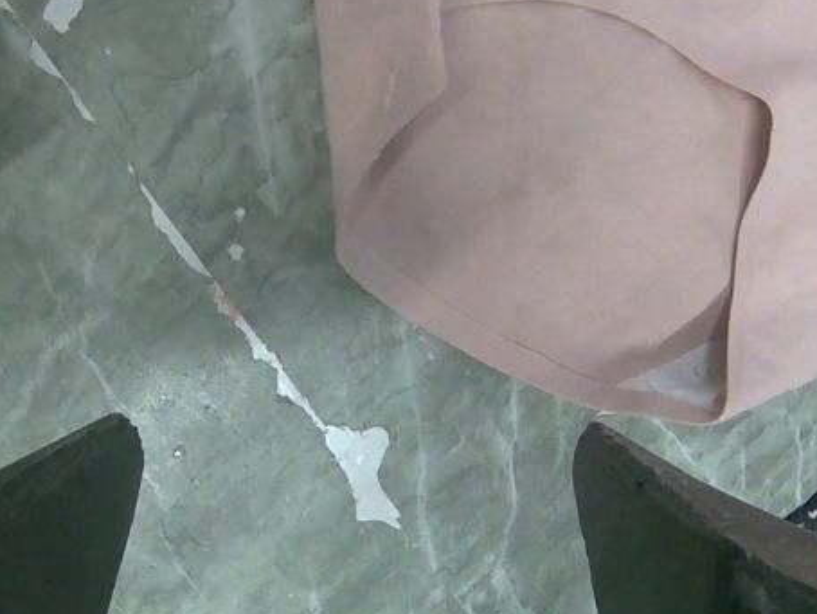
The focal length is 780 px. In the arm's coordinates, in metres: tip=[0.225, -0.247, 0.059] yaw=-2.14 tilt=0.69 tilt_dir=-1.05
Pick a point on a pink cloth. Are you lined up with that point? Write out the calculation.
Pink cloth: at (718, 126)
Going straight down, the gripper lands at: (290, 357)
Error right in the picture ≈ 0.120 m
Error up in the picture ≈ 0.057 m
Picture right, in the arm's axes = (cos(yaw), sin(yaw)) = (cos(-2.14), sin(-2.14)) = (-0.539, -0.842)
Picture up, in the arm's axes = (-sin(yaw), cos(yaw)) = (0.842, -0.539)
Move = error right × picture right + error up × picture up = 0.120 × (-0.539, -0.842) + 0.057 × (0.842, -0.539) = (-0.017, -0.132) m
Goal = tip + move = (0.225, -0.247) + (-0.017, -0.132) = (0.208, -0.379) m
Length of the move = √((-0.017)² + (-0.132)²) = 0.133 m
Lined up (within 0.02 m)? 0.133 ≥ 0.02, so no
